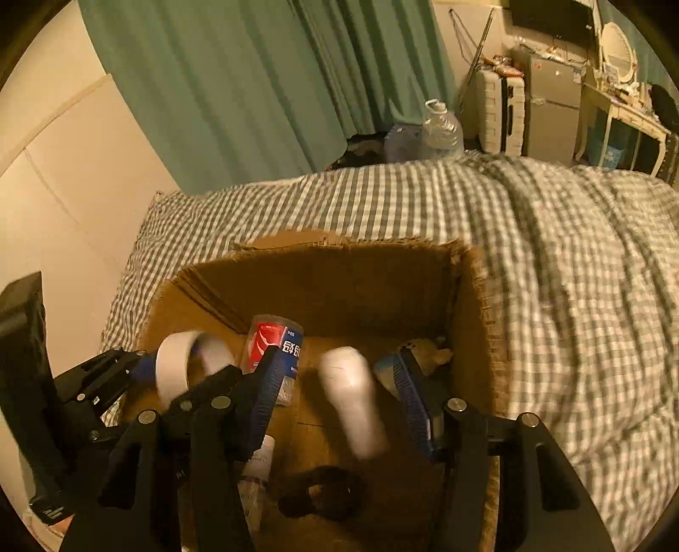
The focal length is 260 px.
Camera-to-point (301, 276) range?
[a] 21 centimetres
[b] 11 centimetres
a
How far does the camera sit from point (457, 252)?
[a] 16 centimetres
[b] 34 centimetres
a
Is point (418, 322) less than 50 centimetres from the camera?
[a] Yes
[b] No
a
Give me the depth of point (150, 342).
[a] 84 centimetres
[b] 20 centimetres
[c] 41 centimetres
b
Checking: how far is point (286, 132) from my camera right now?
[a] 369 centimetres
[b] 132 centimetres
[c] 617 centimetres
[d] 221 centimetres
b
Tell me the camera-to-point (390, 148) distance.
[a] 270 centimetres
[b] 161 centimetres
b
